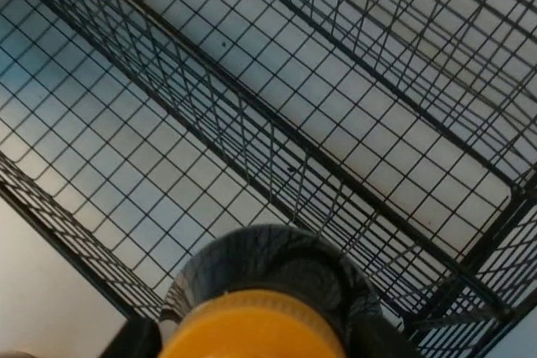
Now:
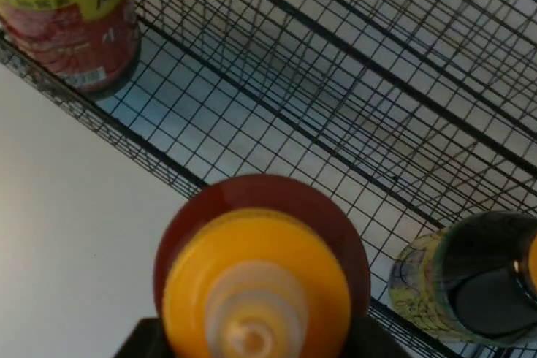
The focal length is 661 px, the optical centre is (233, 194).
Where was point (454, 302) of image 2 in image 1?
hidden
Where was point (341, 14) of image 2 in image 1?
out of view
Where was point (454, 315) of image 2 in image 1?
hidden
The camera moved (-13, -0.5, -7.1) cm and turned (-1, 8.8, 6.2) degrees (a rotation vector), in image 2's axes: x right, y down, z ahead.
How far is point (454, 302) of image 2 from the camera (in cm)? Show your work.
Match in image 1: hidden, so can't triangulate
Estimated depth ≈ 27.2 cm
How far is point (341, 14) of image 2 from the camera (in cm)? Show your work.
Match in image 1: out of view, so can't triangulate
Estimated depth ≈ 43.2 cm
